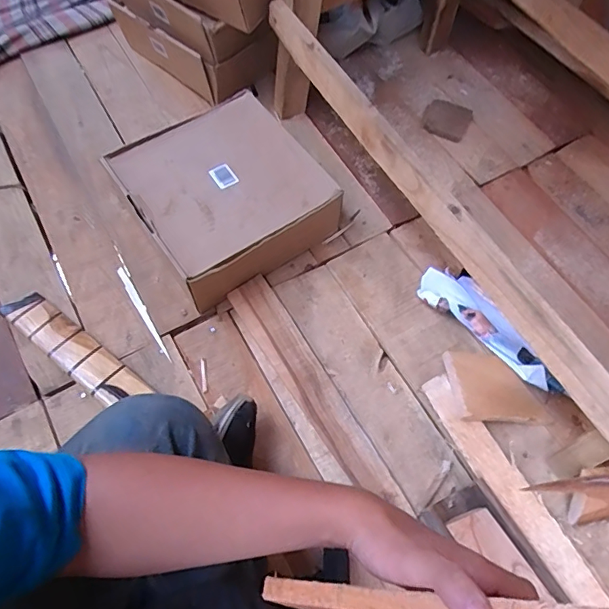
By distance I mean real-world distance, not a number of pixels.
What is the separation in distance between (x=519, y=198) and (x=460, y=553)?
0.654 meters

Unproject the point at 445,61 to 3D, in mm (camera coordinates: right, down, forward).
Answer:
(273, -470, 938)

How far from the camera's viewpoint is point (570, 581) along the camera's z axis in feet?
1.788

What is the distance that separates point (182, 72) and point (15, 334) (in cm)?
52.7

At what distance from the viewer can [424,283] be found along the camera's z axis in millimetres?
717

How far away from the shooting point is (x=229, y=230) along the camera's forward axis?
66.2 centimetres

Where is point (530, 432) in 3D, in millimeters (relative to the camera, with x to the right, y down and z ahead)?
(299, 169, 641)

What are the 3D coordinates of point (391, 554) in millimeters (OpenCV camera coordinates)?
(54, 154, 300)

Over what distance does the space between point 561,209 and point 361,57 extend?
466mm

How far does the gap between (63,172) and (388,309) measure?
57.1 cm

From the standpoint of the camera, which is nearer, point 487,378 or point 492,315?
point 487,378

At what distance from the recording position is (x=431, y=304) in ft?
2.284

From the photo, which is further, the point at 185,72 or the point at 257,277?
the point at 185,72

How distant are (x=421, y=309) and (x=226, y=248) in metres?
0.295

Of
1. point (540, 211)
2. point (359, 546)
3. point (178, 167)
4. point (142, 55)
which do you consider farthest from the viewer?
point (142, 55)

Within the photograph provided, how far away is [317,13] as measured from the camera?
710 millimetres

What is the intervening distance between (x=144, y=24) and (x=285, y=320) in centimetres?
54.3

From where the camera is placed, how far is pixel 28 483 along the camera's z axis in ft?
1.011

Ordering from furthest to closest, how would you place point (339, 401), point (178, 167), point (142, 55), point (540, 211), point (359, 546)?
point (142, 55) > point (540, 211) > point (178, 167) > point (339, 401) > point (359, 546)

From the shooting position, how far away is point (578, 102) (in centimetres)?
90.5

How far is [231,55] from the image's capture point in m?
0.793

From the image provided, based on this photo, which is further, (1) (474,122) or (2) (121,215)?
(1) (474,122)

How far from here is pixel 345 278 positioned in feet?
2.439
